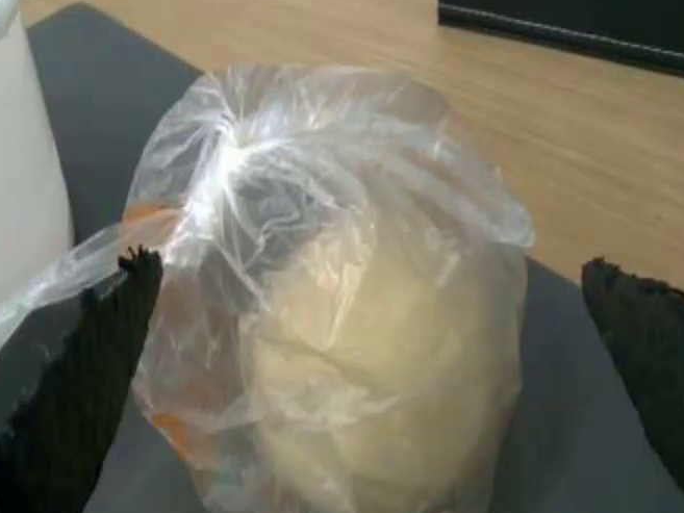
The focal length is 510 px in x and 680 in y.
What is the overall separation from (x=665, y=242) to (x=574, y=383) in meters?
0.067

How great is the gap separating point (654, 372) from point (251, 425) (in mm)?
87

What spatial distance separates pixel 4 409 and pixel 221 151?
74mm

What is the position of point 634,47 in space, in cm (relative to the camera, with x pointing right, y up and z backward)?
(15.0, 8.1, -26.4)

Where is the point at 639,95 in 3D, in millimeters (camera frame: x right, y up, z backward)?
(148, 60, -255)

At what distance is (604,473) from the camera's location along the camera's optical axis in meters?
0.152

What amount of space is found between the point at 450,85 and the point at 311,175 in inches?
6.91

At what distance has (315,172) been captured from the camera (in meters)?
0.126

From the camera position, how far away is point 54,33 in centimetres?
37.9

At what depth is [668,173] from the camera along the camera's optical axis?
221 mm

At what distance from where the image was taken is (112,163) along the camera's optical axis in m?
0.273

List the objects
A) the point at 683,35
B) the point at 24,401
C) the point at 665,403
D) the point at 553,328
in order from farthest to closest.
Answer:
the point at 683,35 > the point at 553,328 > the point at 665,403 > the point at 24,401

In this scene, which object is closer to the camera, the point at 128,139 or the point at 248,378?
the point at 248,378

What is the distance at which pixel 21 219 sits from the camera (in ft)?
0.627

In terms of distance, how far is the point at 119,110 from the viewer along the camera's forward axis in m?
0.303

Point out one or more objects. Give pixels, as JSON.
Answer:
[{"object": "baggie", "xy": [348, 341]}]

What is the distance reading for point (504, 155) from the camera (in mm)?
241

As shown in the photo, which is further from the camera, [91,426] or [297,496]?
[297,496]
